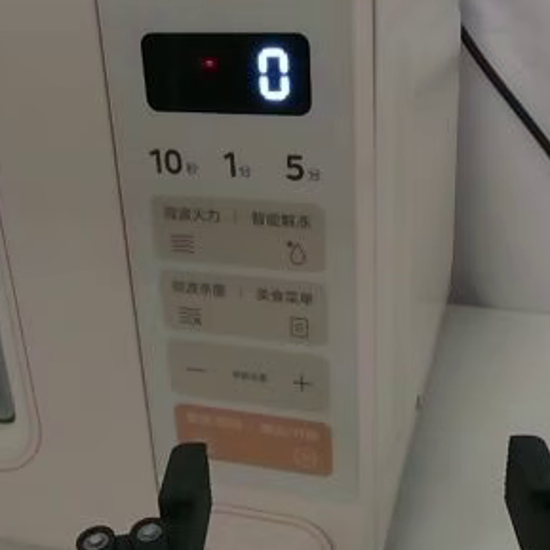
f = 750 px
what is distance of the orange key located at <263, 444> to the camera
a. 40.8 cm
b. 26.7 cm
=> b
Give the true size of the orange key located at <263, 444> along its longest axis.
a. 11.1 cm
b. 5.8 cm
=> b
